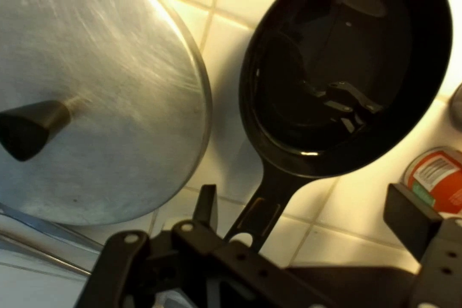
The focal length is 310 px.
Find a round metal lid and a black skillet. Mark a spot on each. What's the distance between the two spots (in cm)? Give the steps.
Round metal lid: at (96, 54), depth ~ 14.9 cm
Black skillet: at (347, 58), depth ~ 16.7 cm
Difference across the image ~ 12.5 cm
Depth difference = 16.7 - 14.9 = 1.8 cm
Straight-line distance = sqrt(difference across the image**2 + depth difference**2) = sqrt(12.5**2 + 1.8**2) = 12.6 cm
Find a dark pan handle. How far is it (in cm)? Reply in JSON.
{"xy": [281, 183], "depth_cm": 15.9}
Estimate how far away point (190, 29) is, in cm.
16.9
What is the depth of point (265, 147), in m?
0.157
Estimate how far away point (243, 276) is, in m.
0.083
